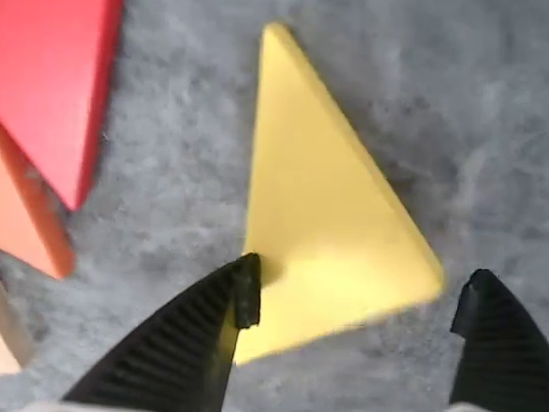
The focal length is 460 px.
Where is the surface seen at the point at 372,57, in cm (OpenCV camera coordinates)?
(2.1, -3.2, 10.0)

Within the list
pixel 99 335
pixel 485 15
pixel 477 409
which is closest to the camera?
pixel 477 409

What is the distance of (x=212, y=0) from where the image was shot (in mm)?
97

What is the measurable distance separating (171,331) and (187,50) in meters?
0.060

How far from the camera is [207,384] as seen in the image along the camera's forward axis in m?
0.087

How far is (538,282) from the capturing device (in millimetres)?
130

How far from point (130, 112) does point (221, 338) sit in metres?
0.057

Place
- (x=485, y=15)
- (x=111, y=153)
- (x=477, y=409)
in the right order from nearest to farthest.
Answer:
(x=477, y=409)
(x=485, y=15)
(x=111, y=153)

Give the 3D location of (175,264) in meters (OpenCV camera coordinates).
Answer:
(-0.028, 0.017, 0.134)

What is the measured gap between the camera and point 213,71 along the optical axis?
10.5cm

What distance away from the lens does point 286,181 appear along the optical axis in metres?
0.111

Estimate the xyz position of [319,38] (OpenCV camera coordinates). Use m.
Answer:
(0.010, -0.036, 0.099)

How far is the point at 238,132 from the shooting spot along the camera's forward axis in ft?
0.367

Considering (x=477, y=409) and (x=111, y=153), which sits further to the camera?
(x=111, y=153)

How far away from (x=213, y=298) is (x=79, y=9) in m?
0.067

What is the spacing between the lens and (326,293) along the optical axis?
0.121 metres

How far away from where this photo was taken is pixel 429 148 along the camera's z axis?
0.110 m

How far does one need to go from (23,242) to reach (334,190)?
0.081 meters

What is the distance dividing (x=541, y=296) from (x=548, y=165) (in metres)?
0.043

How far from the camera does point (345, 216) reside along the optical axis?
0.355 ft

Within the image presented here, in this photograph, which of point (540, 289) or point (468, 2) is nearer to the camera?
point (468, 2)

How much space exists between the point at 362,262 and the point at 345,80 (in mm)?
43
